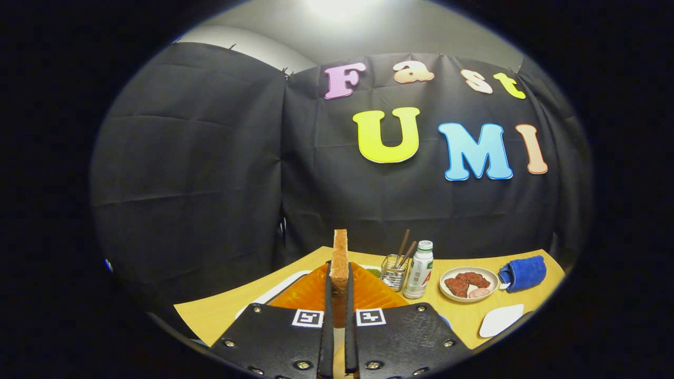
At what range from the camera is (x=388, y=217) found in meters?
0.684

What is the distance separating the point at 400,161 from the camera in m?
0.669

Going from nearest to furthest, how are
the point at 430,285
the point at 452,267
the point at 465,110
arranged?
the point at 430,285, the point at 452,267, the point at 465,110

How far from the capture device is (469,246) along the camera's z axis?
544 mm

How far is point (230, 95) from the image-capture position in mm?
554

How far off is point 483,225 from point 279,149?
109.1 centimetres

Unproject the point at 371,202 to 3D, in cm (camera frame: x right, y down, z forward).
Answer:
(12.5, 4.9, 71.1)

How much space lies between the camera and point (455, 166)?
1.888 ft

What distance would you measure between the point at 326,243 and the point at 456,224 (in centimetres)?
61.1

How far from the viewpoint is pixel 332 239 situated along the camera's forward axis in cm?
78.7

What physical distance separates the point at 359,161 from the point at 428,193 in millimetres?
333

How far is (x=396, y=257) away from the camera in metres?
0.473

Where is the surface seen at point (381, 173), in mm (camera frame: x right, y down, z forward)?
(166, -91, 698)

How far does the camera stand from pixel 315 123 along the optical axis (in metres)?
0.807

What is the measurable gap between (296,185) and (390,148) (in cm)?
49.7

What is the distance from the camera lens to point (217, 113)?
0.522m

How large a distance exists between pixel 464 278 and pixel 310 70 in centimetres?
143.4

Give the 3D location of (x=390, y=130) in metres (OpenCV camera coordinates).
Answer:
(0.215, -0.312, 0.684)

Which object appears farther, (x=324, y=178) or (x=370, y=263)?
(x=324, y=178)

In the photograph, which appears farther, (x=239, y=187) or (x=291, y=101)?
(x=291, y=101)

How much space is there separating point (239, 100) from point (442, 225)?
45.33 inches

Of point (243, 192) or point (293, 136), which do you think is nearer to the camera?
point (243, 192)

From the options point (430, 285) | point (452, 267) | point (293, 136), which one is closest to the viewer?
point (430, 285)
